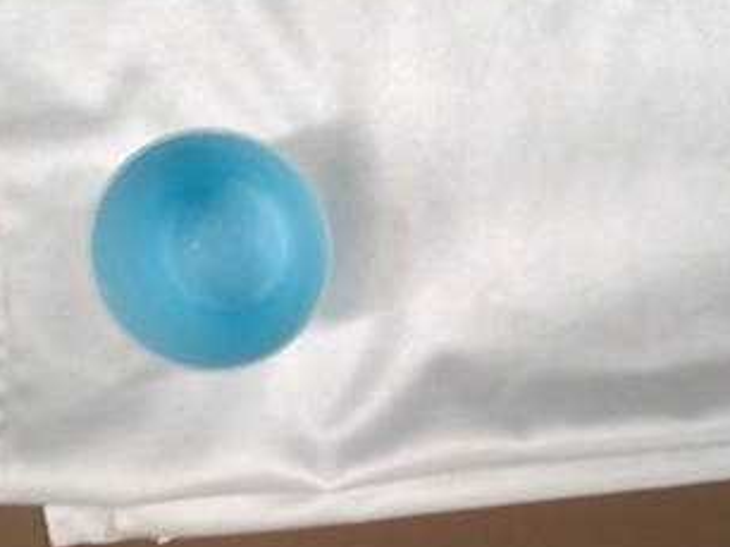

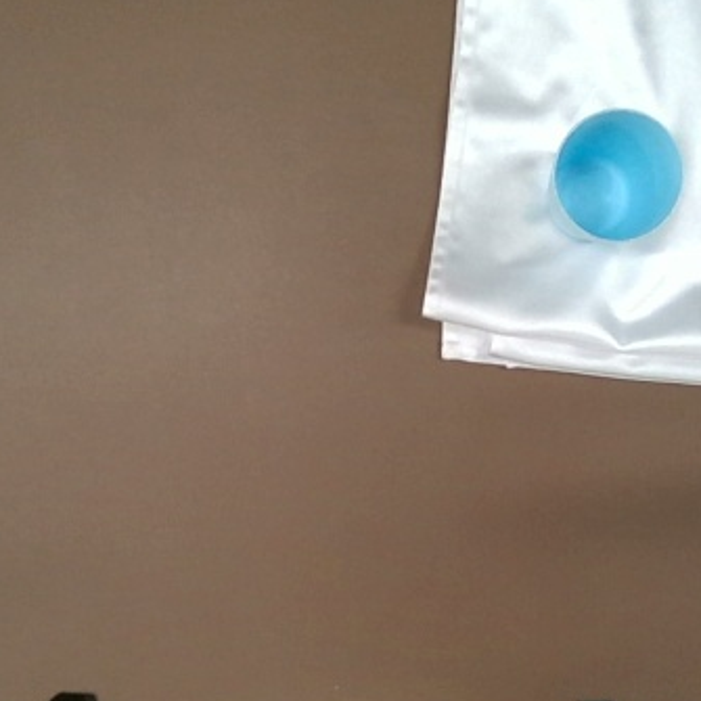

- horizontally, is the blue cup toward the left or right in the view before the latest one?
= left
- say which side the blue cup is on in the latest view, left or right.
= right
